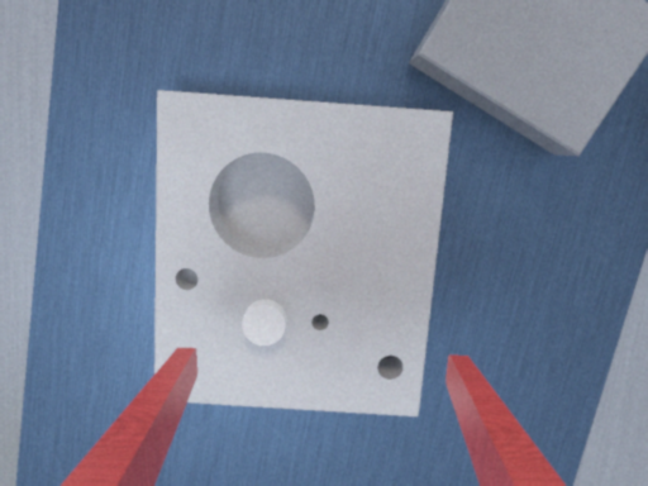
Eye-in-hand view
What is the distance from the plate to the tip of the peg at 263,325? 0.6 cm.
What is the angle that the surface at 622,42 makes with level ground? 0 deg.
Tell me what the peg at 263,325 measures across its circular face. 1.5 cm.
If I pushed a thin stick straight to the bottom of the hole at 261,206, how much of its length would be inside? 1.7 cm.
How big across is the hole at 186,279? 0.8 cm.
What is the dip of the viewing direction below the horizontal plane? 79 deg.
